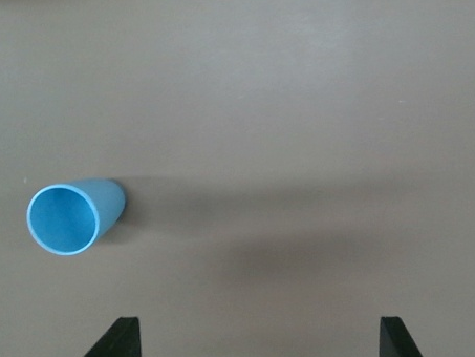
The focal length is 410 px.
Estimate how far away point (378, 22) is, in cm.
49.7
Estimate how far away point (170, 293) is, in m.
0.572
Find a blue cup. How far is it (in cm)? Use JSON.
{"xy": [70, 214], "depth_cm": 51.3}
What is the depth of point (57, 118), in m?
0.526
